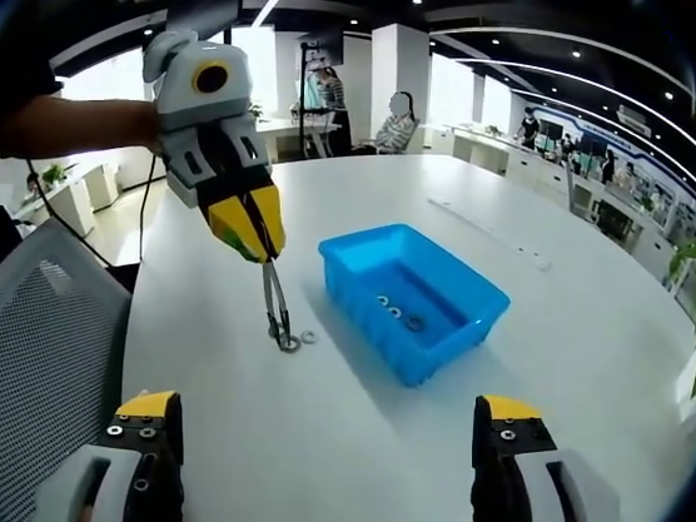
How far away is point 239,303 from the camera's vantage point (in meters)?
0.267

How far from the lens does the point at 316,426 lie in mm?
163

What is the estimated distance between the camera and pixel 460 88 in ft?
13.277

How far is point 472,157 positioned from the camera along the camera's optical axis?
2.945 m

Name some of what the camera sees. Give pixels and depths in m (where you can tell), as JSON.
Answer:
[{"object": "grey mesh chair", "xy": [16, 336]}, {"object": "container", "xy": [453, 316], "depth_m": 0.262}]

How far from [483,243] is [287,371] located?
1.234 ft

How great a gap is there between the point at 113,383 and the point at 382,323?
11.14 inches

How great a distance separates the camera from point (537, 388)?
183 millimetres

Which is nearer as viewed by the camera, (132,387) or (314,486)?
(314,486)

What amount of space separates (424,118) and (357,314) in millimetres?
4774

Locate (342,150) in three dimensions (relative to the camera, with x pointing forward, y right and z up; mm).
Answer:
(2466, -44, 1094)

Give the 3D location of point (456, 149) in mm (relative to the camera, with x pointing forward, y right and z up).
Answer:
(2803, 1311, 1352)

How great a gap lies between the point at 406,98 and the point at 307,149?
3.446 ft

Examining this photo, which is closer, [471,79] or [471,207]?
[471,207]

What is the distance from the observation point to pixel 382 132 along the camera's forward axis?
2.229m

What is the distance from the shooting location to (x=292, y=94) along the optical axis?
132.05 inches

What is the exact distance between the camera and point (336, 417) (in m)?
0.171

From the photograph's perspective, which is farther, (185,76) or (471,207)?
(471,207)
